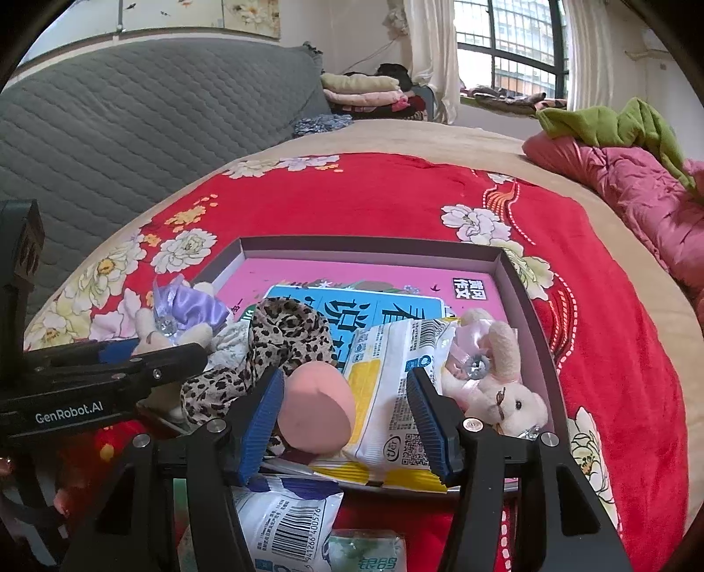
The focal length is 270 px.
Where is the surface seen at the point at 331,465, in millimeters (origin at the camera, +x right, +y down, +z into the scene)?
(-8, 86, 124)

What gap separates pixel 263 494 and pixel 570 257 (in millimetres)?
409

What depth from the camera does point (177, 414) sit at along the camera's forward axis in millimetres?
133

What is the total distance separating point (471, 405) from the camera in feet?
0.43

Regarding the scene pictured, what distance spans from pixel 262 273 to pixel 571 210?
1.793ft

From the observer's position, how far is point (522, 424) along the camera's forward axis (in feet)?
0.35

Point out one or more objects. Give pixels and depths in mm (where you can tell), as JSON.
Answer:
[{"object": "pink bow", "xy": [472, 339], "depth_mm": 158}, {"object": "leopard-print fabric scarf", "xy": [282, 334], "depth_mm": 167}, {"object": "white-and-yellow plastic tissue pack", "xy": [392, 396], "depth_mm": 137}, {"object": "pink printed floor", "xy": [484, 309]}, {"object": "round peach-pink foam ball", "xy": [314, 408], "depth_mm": 118}]

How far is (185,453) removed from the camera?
2.40 inches

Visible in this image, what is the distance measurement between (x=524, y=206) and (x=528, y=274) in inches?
8.33

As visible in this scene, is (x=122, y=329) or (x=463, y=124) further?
(x=463, y=124)

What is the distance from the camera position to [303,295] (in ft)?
0.84

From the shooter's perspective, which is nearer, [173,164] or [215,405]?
[215,405]

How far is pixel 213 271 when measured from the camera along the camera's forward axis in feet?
0.88

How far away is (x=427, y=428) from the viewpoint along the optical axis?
83 mm

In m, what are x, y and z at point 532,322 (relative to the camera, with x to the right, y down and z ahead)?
(0.141, 0.016, 0.172)

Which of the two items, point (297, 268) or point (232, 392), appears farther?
point (297, 268)

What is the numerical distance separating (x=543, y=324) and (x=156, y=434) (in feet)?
1.08

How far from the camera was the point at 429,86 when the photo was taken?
5.843ft
